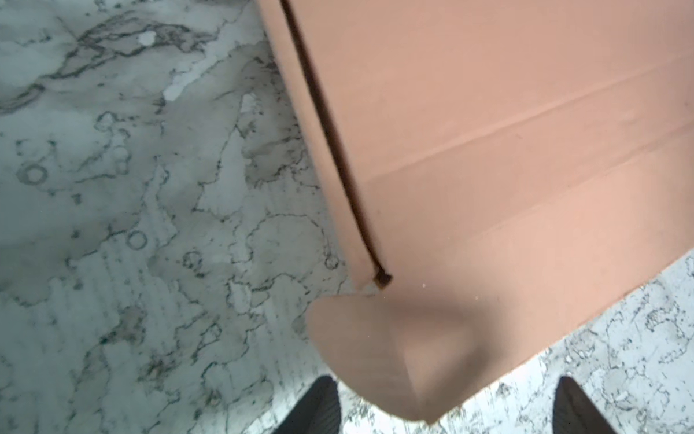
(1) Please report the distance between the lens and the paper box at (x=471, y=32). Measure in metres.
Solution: Roughly 0.096 metres from the viewpoint.
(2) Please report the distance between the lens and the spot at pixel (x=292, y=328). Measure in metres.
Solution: Roughly 0.142 metres from the viewpoint.
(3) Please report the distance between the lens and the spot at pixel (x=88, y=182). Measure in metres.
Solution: Roughly 0.133 metres from the viewpoint.
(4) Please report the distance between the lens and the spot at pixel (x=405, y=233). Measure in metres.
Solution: Roughly 0.095 metres from the viewpoint.
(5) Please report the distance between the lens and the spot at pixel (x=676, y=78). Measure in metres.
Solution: Roughly 0.103 metres from the viewpoint.
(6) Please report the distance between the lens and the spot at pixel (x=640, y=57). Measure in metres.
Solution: Roughly 0.102 metres from the viewpoint.
